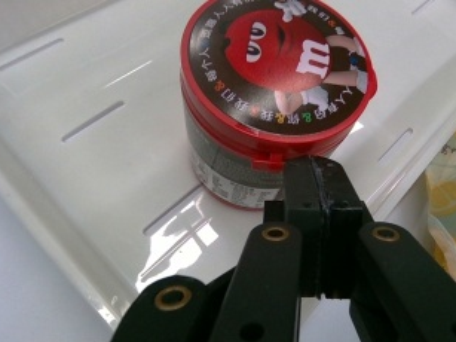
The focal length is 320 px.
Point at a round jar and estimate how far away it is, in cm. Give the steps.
Location: (278, 78)
Endpoints: (184, 104), (366, 104)
Apparent span = 366 - 184 = 182 px
Actual span ≈ 6.1 cm
Depth = focal length * actual span / apparent span = 320 * 6.1 / 182 = 10.7 cm
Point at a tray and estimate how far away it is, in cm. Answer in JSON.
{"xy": [75, 143], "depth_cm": 16.1}
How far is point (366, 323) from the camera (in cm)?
7.4
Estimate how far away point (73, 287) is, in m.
0.140
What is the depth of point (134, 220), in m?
0.151
